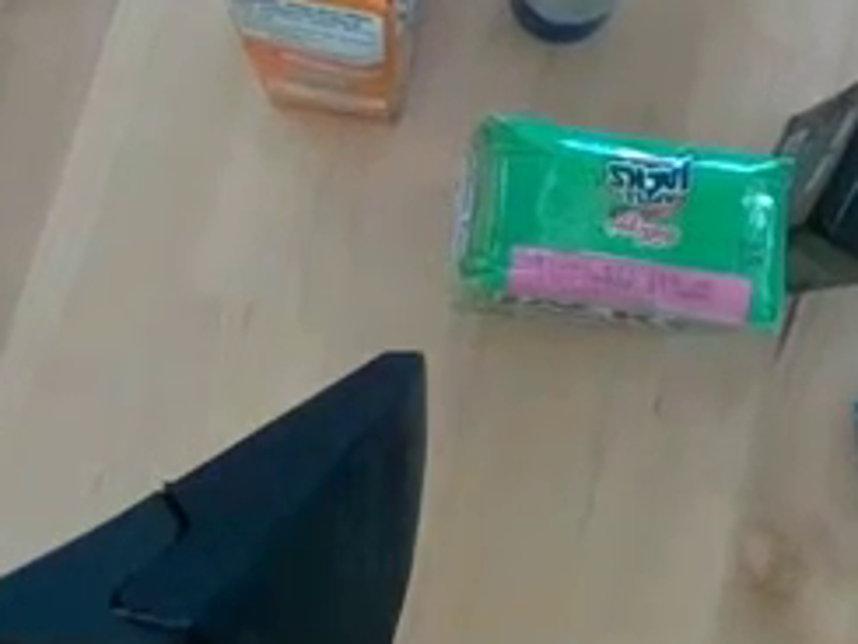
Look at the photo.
**If this photo were rotated 180 degrees, would the green packet seen at (614,229) end up right of centre?**
no

**As a diptych made by cutting this image in two, which panel omits the green packet seen at (614,229), left or right?**
left

